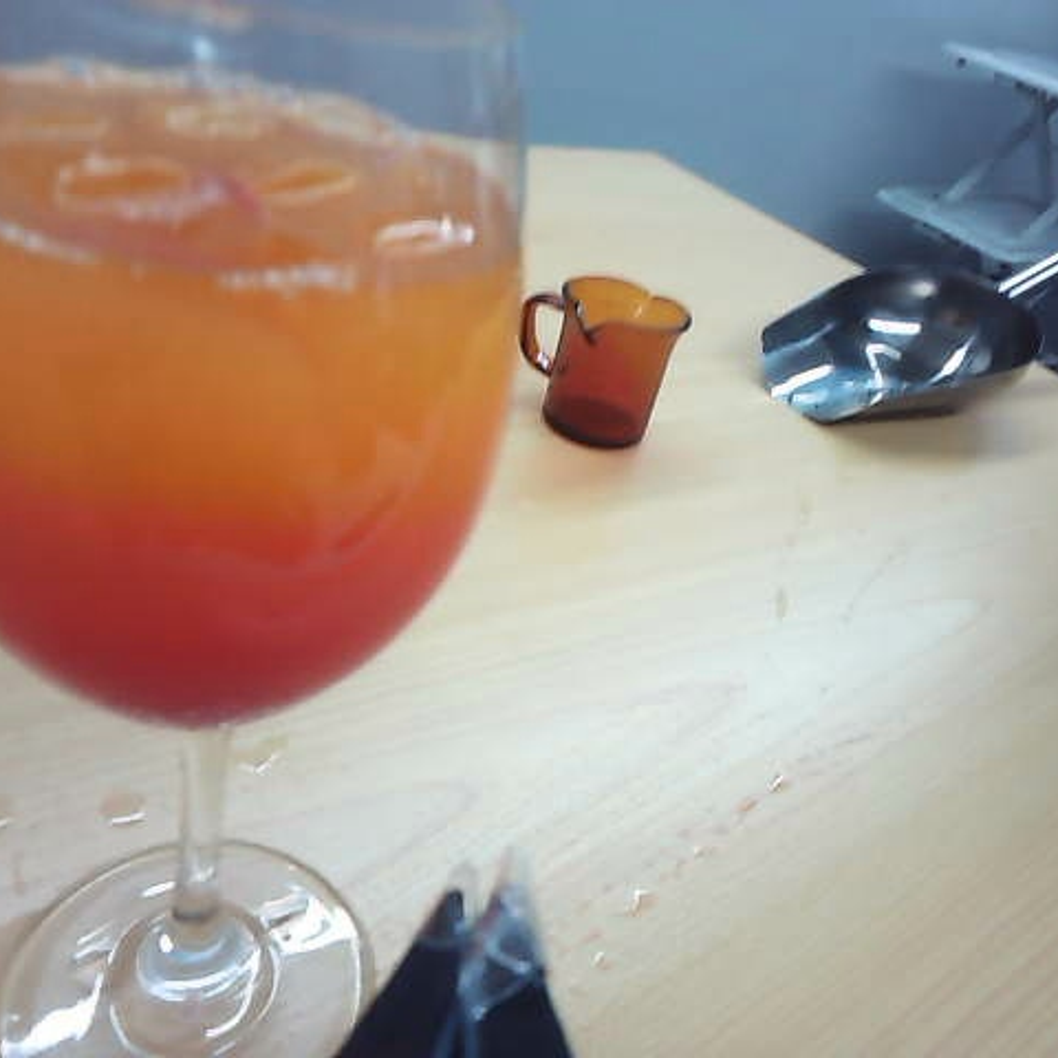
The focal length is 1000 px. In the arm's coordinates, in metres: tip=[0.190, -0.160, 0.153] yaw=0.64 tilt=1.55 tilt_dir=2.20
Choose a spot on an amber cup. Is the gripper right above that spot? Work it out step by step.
Amber cup: at (602, 360)
Where the gripper would land: below the image
Error right in the image: about 0.033 m
Error up in the image: about 0.344 m
Image right, in the arm's axes = (cos(yaw), sin(yaw)) = (cos(0.64), sin(0.64)) = (0.802, 0.597)
Image up, in the arm's axes = (-sin(yaw), cos(yaw)) = (-0.597, 0.802)
Move = error right * image right + error up * image up = 0.033 * (0.802, 0.597) + 0.344 * (-0.597, 0.802) = (-0.179, 0.296) m
Goal = tip + move = (0.190, -0.160) + (-0.179, 0.296) = (0.011, 0.136) m
Length of the move = sqrt((-0.179)^2 + 0.296^2) = 0.346 m
Lined up (within 0.02 m)? 0.346 >= 0.02, so no
